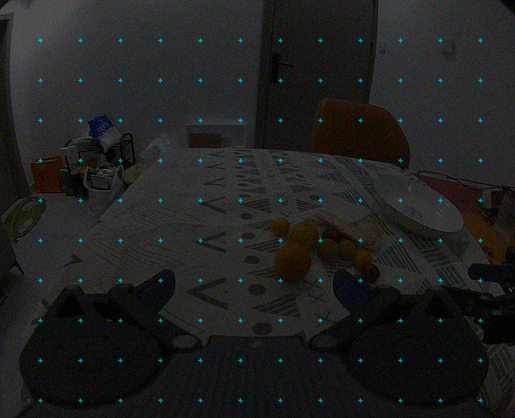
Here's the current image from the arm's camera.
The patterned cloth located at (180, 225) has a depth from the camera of 32.8 centimetres.
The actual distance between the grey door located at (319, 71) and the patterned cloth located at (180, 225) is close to 169.4 centimetres.
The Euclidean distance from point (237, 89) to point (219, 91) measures 13.6 centimetres.
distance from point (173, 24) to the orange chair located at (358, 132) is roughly 149.7 centimetres
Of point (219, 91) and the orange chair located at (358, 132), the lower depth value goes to the orange chair located at (358, 132).
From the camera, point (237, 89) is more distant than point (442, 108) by 70.7 centimetres.
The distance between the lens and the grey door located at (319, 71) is 150.0 centimetres.
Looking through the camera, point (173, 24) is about 124.6 centimetres away.
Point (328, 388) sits 4.1 centimetres from the camera.
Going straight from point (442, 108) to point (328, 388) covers 138.4 centimetres.
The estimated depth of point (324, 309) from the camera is 22.7 centimetres.
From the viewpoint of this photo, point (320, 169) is 53.4 centimetres away.
